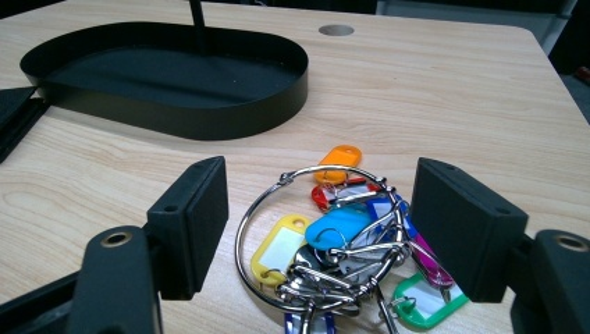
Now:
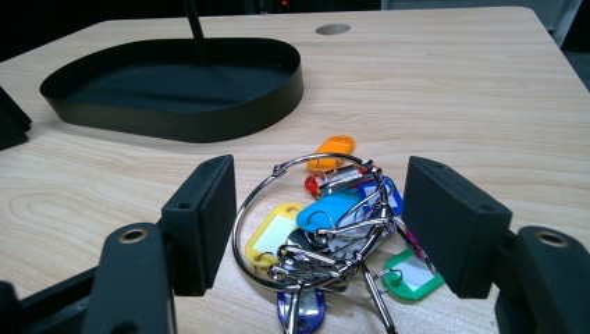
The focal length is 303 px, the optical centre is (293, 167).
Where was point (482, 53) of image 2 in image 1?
[485, 71]
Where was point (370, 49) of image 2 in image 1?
[375, 55]
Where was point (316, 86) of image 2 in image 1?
[320, 90]
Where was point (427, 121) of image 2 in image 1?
[434, 137]
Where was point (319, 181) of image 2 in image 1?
[327, 194]
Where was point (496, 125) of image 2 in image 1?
[500, 148]
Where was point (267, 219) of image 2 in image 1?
[273, 231]
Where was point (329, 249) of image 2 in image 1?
[339, 269]
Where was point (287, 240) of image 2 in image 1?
[295, 255]
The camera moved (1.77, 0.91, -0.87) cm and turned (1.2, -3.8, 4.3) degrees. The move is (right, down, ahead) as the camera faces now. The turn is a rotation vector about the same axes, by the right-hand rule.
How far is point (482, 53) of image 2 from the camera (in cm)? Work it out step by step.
Match in image 1: (485, 71)
Lens distortion: small
Corrected for the turn = (485, 71) rotated by (-1.2, 3.8, -4.3) degrees = (505, 58)
Shift in x = 505 - 482 = 23 px
Pixels from centre = 505 - 293 = 212 px
Depth = (focal length * move right - pixels from centre * move ahead) / shift = (303 * 1.77 - 212 * (-0.87)) / 23 = (536.31 - (-184.44)) / 23 = 720.75 / 23 = 31.3 cm
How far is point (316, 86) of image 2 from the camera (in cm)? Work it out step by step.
Match in image 1: (320, 90)
Lens distortion: small
Corrected for the turn = (320, 90) rotated by (-1.2, 3.8, -4.3) degrees = (335, 94)
Shift in x = 335 - 316 = 19 px
Pixels from centre = 335 - 293 = 42 px
Depth = (focal length * move right - pixels from centre * move ahead) / shift = (303 * 1.77 - 42 * (-0.87)) / 19 = (536.31 - (-36.54)) / 19 = 572.85 / 19 = 30.2 cm
